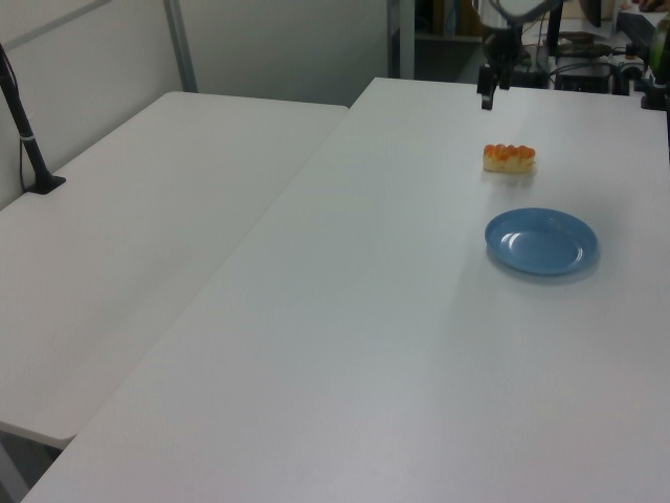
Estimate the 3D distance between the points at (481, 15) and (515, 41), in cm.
8.2
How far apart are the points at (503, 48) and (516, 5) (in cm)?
17.9
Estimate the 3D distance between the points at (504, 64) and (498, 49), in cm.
4.0
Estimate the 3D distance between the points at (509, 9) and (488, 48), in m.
0.175
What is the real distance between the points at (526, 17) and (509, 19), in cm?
12.5
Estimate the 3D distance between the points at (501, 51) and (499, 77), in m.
0.051
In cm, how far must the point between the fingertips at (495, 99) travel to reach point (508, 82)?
4.8
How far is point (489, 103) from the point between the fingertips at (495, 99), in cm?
5.5
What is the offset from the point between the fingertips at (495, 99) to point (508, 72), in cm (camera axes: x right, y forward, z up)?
2.6, -0.2, 5.4
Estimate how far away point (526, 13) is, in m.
1.039
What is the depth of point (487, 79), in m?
1.227
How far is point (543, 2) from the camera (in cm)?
101.5
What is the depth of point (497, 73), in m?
1.258
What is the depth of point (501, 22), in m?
1.173
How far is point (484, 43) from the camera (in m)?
1.230
